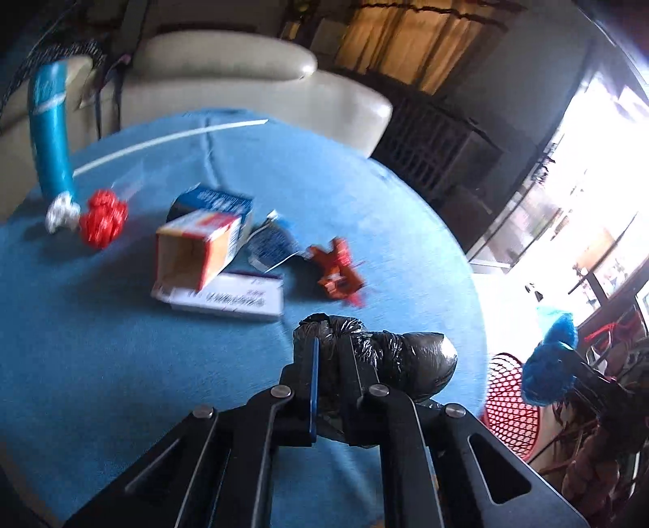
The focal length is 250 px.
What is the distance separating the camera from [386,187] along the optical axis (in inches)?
20.56

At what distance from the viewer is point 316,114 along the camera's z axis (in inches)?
25.86

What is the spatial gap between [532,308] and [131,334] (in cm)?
267.7

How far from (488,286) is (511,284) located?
49.2cm

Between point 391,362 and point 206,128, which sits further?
point 206,128

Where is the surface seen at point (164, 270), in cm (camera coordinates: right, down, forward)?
(-13.3, -0.6, 17.9)

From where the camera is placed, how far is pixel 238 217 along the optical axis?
22.9 cm

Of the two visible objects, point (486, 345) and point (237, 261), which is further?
point (486, 345)

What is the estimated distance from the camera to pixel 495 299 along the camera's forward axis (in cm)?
154.8

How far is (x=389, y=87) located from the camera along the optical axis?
5.919 feet

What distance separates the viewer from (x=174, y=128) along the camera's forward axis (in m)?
0.42

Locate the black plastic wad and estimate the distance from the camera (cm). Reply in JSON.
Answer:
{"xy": [389, 361], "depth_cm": 13.0}

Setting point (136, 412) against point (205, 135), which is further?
point (205, 135)

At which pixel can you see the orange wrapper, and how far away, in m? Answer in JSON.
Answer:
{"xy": [338, 270], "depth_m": 0.272}

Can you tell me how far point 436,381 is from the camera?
0.13 meters

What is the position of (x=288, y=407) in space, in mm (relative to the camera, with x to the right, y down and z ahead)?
(-12, 44, 76)

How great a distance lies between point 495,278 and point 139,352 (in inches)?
89.55

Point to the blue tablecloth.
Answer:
[101,345]

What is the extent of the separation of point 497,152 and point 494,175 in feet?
0.76

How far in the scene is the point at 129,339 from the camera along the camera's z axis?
0.17 metres
